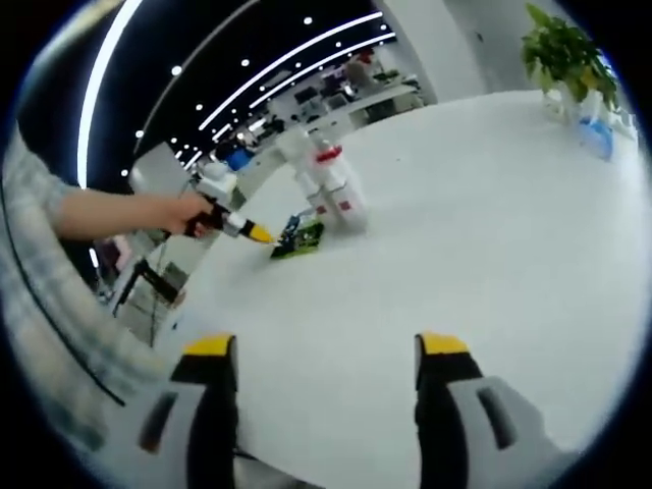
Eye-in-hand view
The point at (177, 355) is further than the point at (425, 346) by how much?
(A) 47.7 centimetres
(B) 12.4 centimetres
(C) 93.5 centimetres
(D) 24.4 centimetres
D
The point at (493, 300) is how far from the point at (182, 152)?
(A) 149.4 centimetres
(B) 236.2 centimetres
(C) 373.5 centimetres
(D) 590.4 centimetres
D
Okay, the point at (323, 370) versus the point at (209, 271): which one's closer to the camera?
(A) the point at (323, 370)
(B) the point at (209, 271)
A
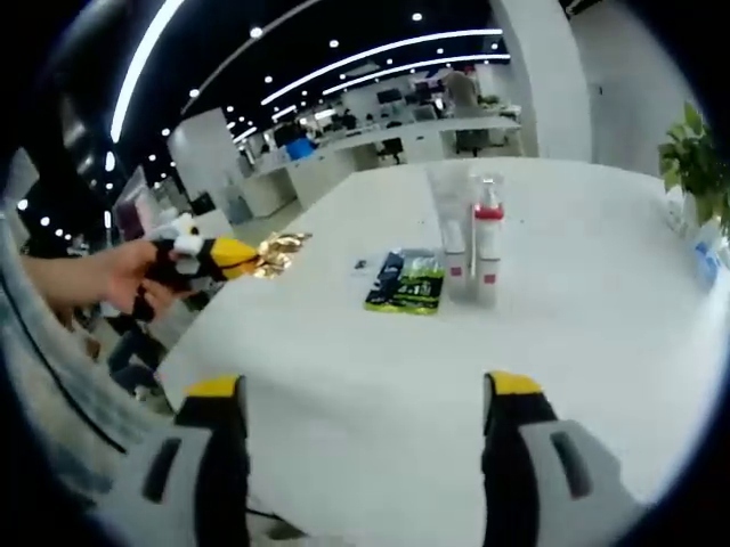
The point at (477, 119) is further than the point at (473, 462) by how much?
(A) 312.0 centimetres
(B) 207.9 centimetres
(C) 92.3 centimetres
(D) 138.5 centimetres
B
The point at (449, 288) is how far from the point at (564, 221)?
(A) 71.0 centimetres
(B) 147.4 centimetres
(C) 16.5 centimetres
(D) 34.2 centimetres
D
Okay, the point at (449, 288) versus the point at (345, 121): which one's closer to the camera?
(A) the point at (345, 121)
(B) the point at (449, 288)
B
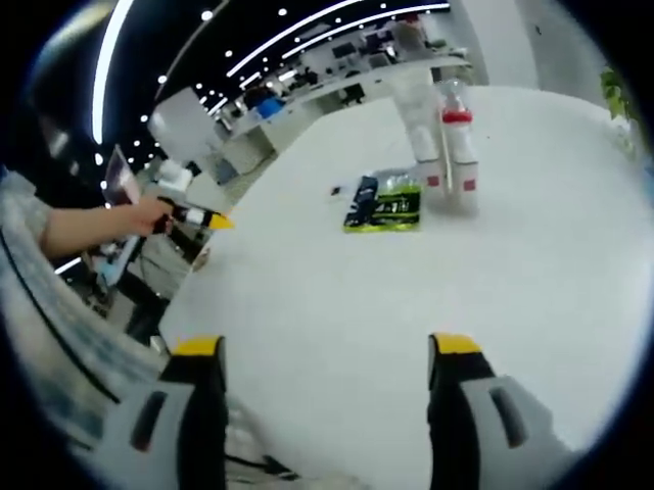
The point at (480, 100) is further than the point at (438, 344) by how much?
(A) 67.5 centimetres
(B) 35.6 centimetres
(C) 18.8 centimetres
(D) 127.6 centimetres
B
The point at (360, 384) is how far from the point at (480, 100)?
(A) 50.5 centimetres
(B) 80.8 centimetres
B
Okay, the point at (337, 173) versus the point at (504, 308): which one's closer to the camera?
(A) the point at (504, 308)
(B) the point at (337, 173)
A
